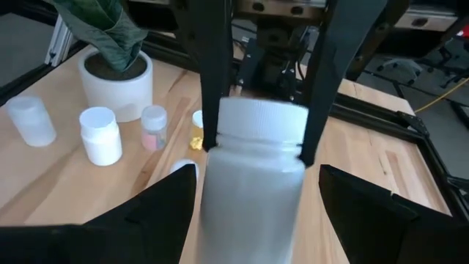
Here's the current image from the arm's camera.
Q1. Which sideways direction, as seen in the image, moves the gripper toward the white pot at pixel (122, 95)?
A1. Left

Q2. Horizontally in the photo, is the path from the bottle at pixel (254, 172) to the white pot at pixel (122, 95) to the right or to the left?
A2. Left

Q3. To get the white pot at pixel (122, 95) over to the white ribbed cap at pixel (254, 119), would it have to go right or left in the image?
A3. Right

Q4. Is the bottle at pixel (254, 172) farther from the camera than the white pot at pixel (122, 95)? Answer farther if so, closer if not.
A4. Closer

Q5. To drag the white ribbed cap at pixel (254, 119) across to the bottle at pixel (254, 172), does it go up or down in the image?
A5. Down

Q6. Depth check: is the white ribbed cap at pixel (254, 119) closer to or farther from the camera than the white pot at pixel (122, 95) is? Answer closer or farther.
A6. Closer

